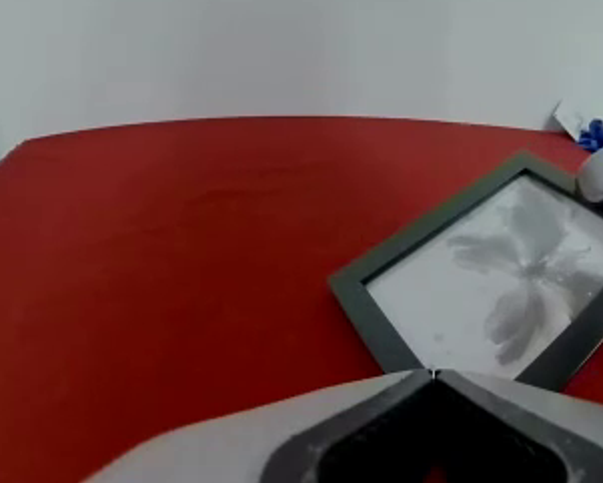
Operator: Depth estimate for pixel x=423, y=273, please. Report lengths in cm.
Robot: It's about 14.4cm away.
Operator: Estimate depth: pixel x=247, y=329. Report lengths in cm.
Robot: The depth is 15.9cm.
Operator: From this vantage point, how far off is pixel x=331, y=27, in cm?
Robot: That's 40.4cm.
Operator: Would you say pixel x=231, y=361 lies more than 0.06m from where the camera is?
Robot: Yep.
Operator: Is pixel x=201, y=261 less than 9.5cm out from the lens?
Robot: Nope.
